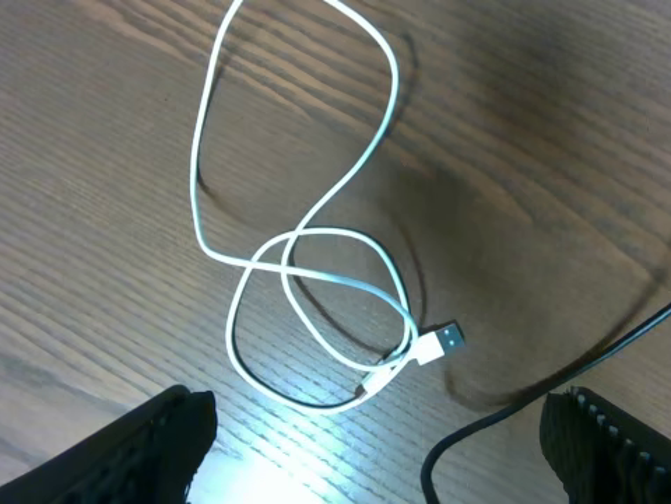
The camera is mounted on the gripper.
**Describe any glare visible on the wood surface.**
There is a bright patch of glare near the bottom of the photo, left of centre.

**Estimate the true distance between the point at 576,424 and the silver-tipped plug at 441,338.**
0.154 meters

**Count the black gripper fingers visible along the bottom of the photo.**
There are two black gripper fingers.

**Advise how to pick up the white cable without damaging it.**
Grip it gently by the plastic housing of a connector and lift slowly so the loops don't pull tight.

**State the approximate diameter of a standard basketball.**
About 24 centimetres

